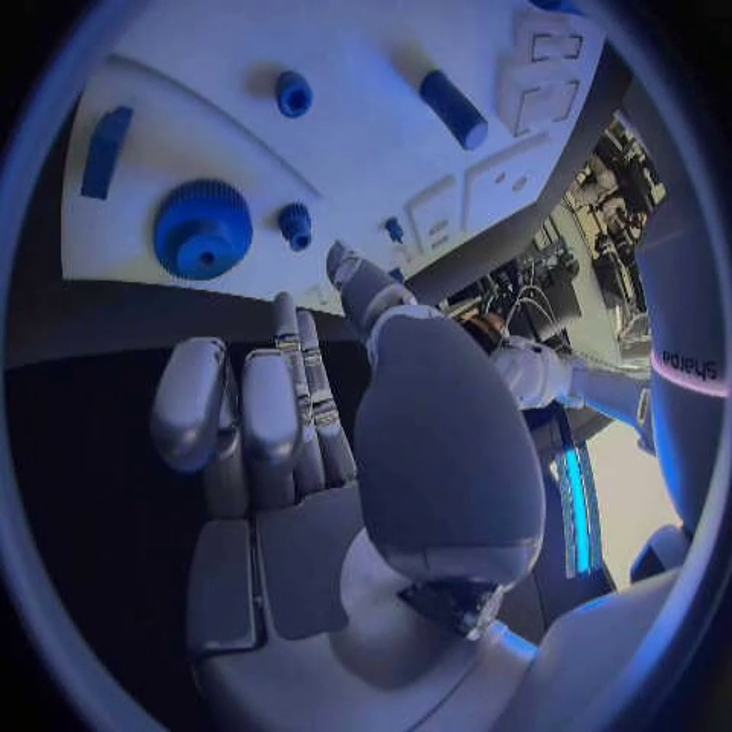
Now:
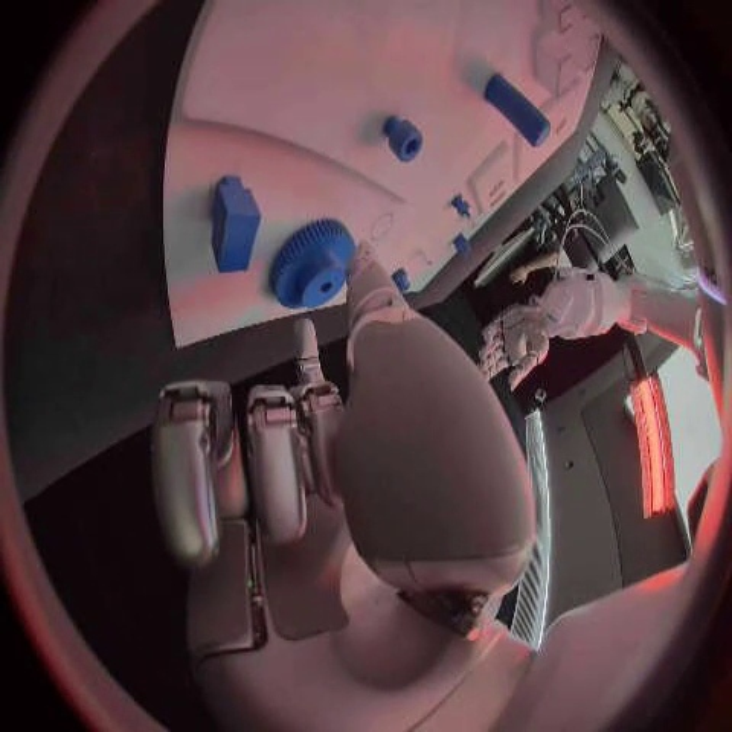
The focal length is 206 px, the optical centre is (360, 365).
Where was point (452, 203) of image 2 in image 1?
[385, 225]
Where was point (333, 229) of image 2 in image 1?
[225, 195]
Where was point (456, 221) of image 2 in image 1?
[391, 250]
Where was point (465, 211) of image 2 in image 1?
[399, 238]
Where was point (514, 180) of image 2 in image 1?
[461, 230]
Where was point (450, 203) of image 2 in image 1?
[383, 225]
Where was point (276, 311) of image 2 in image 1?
[159, 274]
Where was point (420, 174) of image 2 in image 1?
[337, 165]
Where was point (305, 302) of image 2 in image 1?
[184, 270]
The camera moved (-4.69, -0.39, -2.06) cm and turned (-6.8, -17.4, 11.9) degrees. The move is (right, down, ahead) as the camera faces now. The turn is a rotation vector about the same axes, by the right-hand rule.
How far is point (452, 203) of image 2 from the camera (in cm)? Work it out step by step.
Same point in image 1: (385, 225)
Lens distortion: too large to triangulate
Estimated depth ≈ 18.1 cm
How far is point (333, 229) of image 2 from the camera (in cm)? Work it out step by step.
Same point in image 1: (225, 195)
Lens distortion: too large to triangulate
Estimated depth ≈ 11.7 cm
